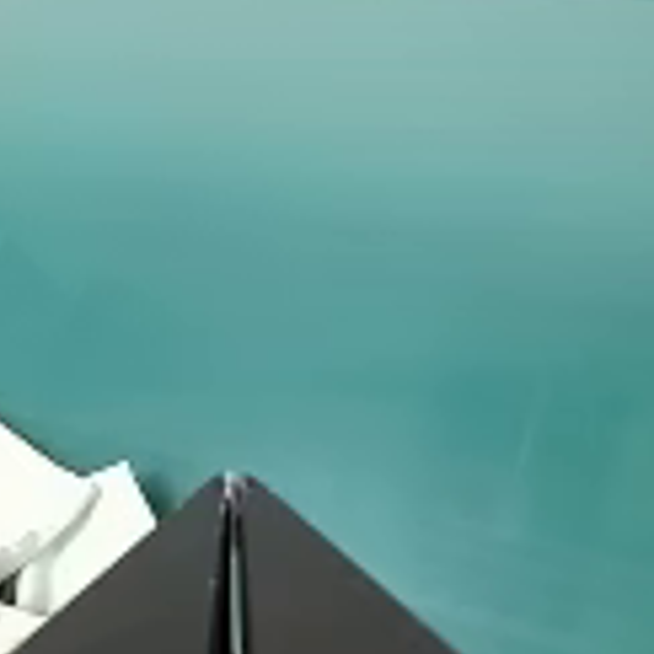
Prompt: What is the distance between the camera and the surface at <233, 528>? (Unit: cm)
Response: about 14.8 centimeters

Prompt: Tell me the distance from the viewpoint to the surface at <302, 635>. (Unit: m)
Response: about 0.117 meters

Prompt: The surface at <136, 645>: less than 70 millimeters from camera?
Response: no

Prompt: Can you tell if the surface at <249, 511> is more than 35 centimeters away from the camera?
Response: no

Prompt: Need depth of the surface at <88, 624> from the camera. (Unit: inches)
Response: about 4.7 inches

